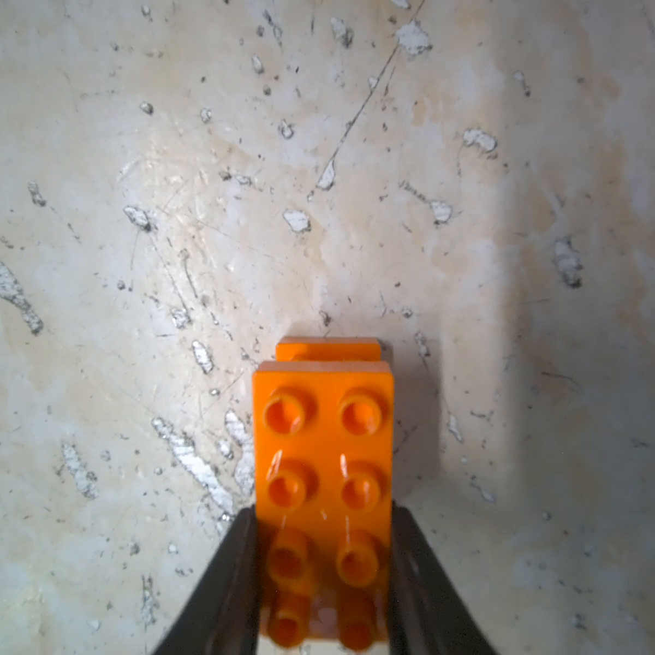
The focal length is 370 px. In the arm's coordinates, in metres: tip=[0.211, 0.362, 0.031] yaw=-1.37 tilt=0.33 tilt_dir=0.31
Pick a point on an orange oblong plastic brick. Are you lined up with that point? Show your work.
Orange oblong plastic brick: pixel (322, 470)
Where the gripper would land: (311, 530)
Error right in the image ≈ 0.002 m
Error up in the image ≈ 0.022 m
Image right, in the arm's axes = (cos(yaw), sin(yaw)) = (cos(-1.37), sin(-1.37)) = (0.199, -0.980)
Image up, in the arm's axes = (-sin(yaw), cos(yaw)) = (0.980, 0.199)
Move = error right × image right + error up × image up = 0.002 × (0.199, -0.980) + 0.022 × (0.980, 0.199) = (0.022, 0.002) m
Goal = tip + move = (0.211, 0.362) + (0.022, 0.002) = (0.233, 0.364) m
Length of the move = √(0.022² + 0.002²) = 0.022 m
Lined up (within 0.02 m)? 0.022 ≥ 0.02, so no
